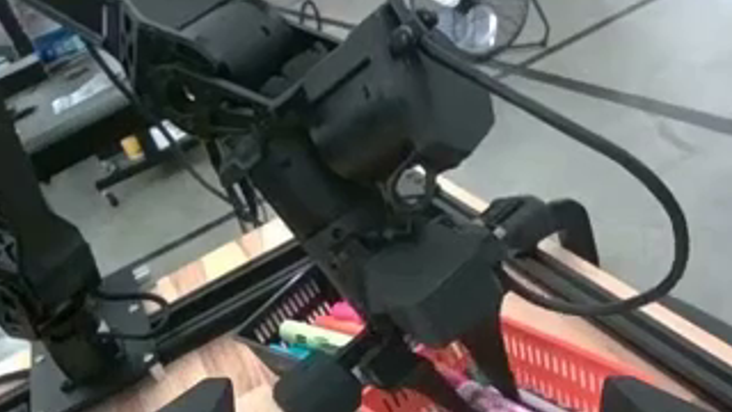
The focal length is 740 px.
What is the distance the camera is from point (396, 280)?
1.170 ft

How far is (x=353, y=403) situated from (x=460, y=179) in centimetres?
241.7

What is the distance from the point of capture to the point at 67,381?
666 mm

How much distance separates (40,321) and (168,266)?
7.469 ft

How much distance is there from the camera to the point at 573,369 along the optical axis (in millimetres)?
445

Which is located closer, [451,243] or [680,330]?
[451,243]

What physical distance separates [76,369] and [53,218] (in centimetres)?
14.7

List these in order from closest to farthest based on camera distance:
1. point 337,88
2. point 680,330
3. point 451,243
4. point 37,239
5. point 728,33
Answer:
point 337,88 → point 451,243 → point 680,330 → point 37,239 → point 728,33

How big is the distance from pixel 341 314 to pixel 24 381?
0.36 meters

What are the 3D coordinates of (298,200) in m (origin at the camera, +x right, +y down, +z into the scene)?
(-0.034, -0.002, 0.367)

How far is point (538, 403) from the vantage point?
45.7 centimetres

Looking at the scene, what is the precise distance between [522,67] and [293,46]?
10.668 ft

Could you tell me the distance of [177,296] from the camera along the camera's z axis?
78.5cm

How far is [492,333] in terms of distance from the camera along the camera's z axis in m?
0.39

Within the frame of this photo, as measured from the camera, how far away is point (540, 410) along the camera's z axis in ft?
1.48

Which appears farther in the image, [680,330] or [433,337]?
[680,330]

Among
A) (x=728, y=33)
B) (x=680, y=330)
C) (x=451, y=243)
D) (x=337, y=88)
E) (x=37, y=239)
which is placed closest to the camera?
(x=337, y=88)

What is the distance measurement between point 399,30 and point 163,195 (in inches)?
130.23

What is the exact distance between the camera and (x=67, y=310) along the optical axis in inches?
25.16

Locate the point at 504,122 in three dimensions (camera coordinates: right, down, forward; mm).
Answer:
(558, -332, 3066)

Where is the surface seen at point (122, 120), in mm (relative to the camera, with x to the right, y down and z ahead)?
(-354, -123, 1080)

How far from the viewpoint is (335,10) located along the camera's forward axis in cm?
499.5

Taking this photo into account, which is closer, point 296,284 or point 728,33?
point 296,284
